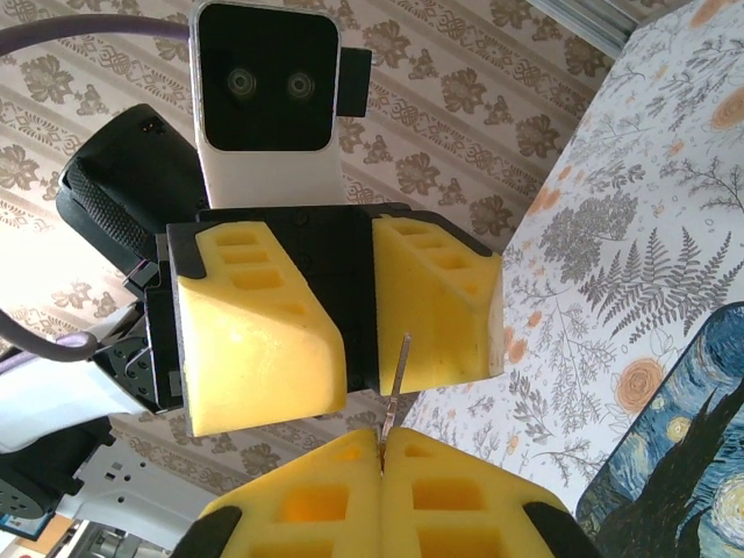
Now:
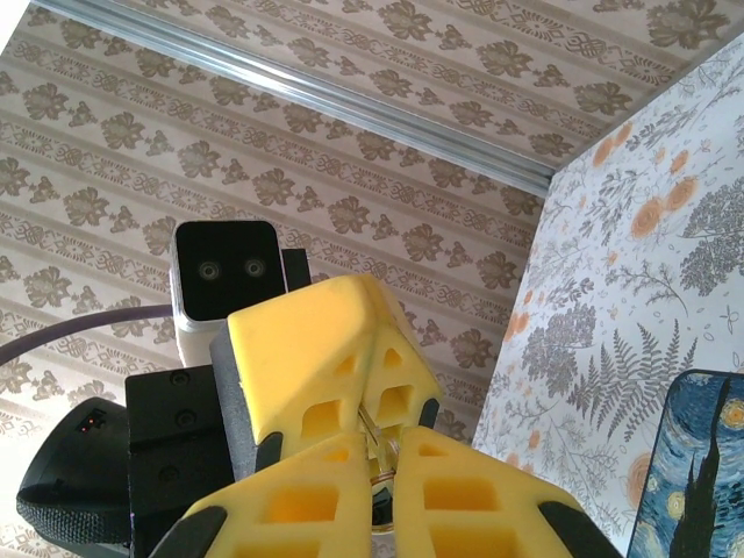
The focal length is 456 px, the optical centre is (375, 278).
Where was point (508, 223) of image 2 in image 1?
[563, 83]
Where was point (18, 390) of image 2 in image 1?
[27, 186]
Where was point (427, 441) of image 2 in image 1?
on the gripper
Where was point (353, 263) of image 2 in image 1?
[383, 102]
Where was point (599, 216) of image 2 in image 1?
[676, 94]
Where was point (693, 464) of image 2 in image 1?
[712, 397]
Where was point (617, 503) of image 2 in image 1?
[603, 396]
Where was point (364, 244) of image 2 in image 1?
[397, 82]
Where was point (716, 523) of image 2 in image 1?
[717, 457]
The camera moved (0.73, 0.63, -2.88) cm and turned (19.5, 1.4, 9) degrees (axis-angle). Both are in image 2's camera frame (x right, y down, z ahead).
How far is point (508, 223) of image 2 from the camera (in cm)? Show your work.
In image 1: (563, 83)
Lens distortion: small
With the camera's turn undone = (563, 83) rotated by (-19.5, -1.4, -9) degrees = (516, 226)
Parallax in x = 516 - 508 = 8 px, too small to triangulate
Depth by eye ≈ 79.9 cm
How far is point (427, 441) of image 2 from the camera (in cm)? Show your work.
In image 1: it moves with the camera, so can't triangulate
Depth by eye ≈ 8.2 cm
